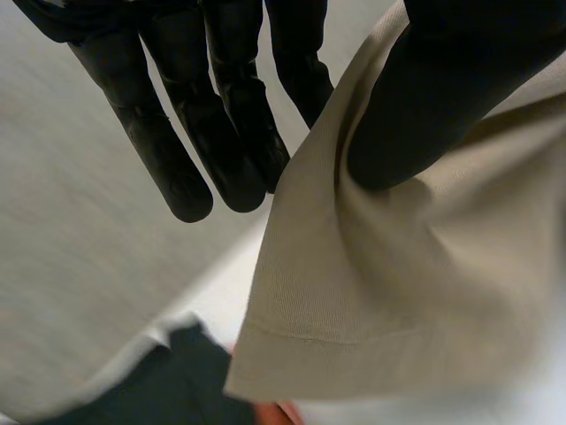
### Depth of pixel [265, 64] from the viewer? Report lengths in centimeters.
66.9 cm

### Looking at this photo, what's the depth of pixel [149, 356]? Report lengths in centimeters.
37.8 cm

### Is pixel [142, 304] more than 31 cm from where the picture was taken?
Yes

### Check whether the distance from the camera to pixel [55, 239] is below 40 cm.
No

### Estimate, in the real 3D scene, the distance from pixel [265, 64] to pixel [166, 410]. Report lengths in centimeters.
59.5 cm

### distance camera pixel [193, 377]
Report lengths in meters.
0.328 m

